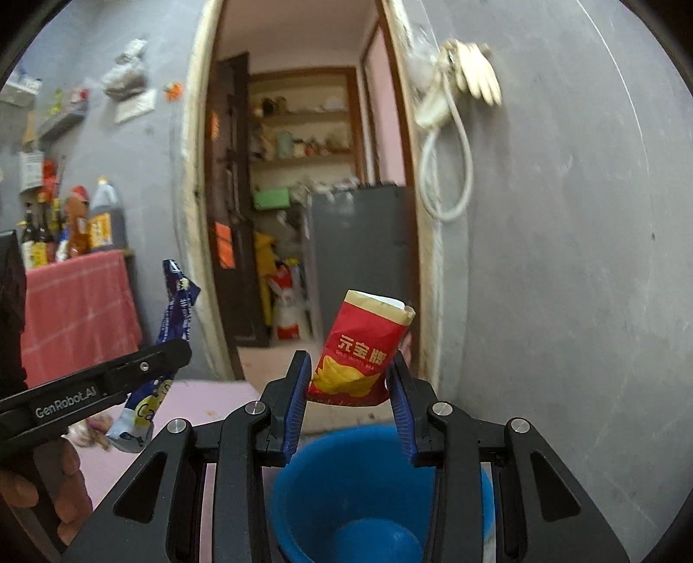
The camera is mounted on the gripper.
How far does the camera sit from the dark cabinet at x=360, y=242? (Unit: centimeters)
112.6 cm
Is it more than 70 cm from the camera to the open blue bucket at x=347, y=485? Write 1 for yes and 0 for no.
0
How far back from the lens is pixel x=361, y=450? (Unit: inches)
14.1 in
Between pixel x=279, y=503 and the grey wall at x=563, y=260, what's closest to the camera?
pixel x=279, y=503
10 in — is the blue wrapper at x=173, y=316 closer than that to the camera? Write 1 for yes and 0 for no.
1
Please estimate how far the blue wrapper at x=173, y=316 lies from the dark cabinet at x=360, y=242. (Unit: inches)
40.2 in
